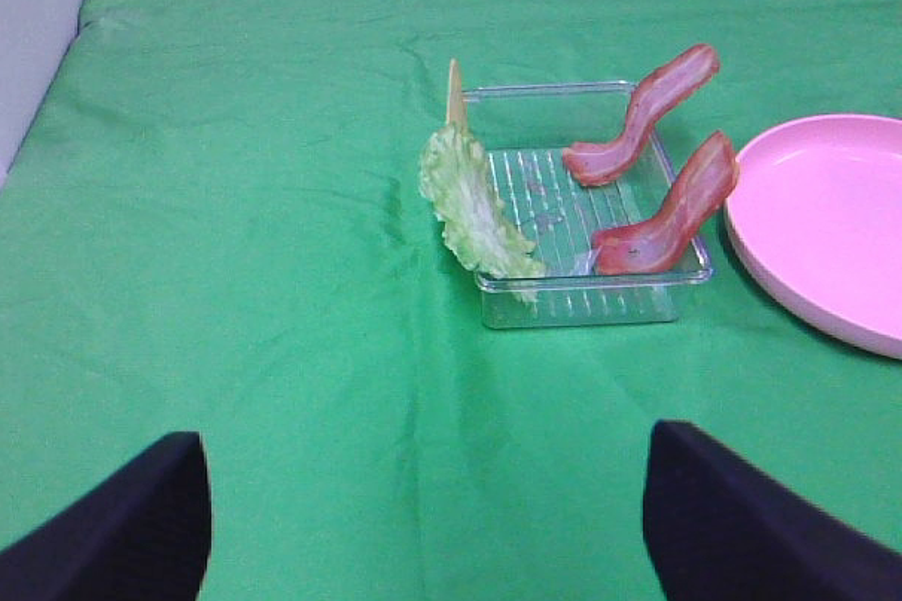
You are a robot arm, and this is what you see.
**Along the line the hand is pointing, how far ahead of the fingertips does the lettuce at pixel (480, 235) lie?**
304 mm along the approach axis.

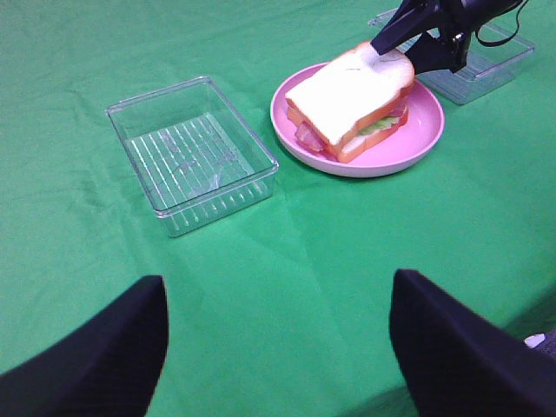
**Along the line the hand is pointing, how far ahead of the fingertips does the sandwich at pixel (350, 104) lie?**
391 mm along the approach axis.

